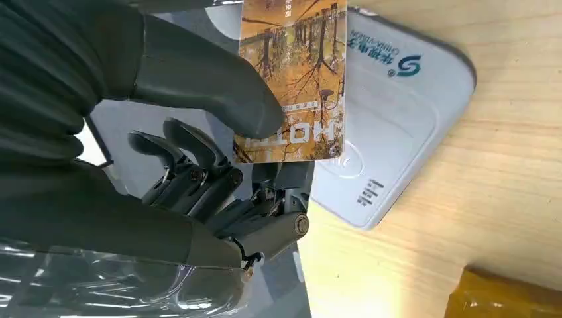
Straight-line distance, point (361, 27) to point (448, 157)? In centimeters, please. 9.1 cm
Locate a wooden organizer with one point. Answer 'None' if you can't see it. None
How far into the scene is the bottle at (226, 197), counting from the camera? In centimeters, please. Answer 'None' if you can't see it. None
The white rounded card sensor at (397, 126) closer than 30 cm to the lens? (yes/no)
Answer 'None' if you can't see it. yes
